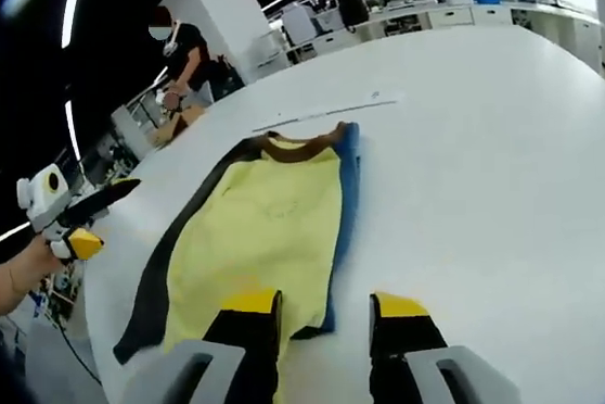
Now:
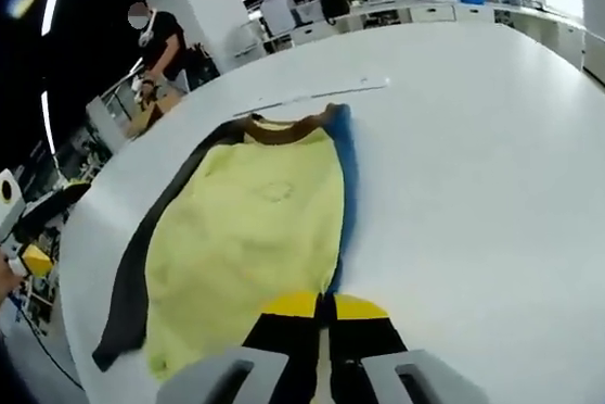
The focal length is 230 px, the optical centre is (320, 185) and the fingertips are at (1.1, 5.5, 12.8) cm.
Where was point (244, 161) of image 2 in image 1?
[261, 177]
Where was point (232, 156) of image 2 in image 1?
[250, 173]
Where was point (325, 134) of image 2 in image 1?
[334, 153]
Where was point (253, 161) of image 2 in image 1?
[269, 178]
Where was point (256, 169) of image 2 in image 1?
[271, 188]
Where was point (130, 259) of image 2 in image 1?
[154, 265]
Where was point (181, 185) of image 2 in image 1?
[203, 198]
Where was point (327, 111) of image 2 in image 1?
[338, 130]
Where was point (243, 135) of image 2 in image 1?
[260, 152]
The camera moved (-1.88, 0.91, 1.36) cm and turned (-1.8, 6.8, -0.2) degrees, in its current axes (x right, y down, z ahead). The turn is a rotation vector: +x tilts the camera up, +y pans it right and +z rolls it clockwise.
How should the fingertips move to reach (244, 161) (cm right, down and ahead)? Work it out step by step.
Match in image 1: (261, 177)
Lens distortion: too large to triangulate
Depth by eye ≈ 24.4 cm
Right of the camera ≈ -8.5 cm
Down from the camera ≈ -2.7 cm
From the fingertips = (right, down, depth) - fingertips = (-8.5, -2.7, 24.4) - (1.1, 5.5, 12.8) = (-9.6, -8.2, 11.6) cm
If I closed now, would that point be between the fingertips? no
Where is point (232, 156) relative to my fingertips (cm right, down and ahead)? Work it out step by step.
Match in image 1: (250, 173)
Lens distortion: too large to triangulate
Depth by eye ≈ 26.1 cm
Right of the camera ≈ -10.6 cm
Down from the camera ≈ -3.5 cm
From the fingertips = (right, down, depth) - fingertips = (-10.6, -3.5, 26.1) - (1.1, 5.5, 12.8) = (-11.7, -9.0, 13.3) cm
If I closed now, would that point be between the fingertips? no
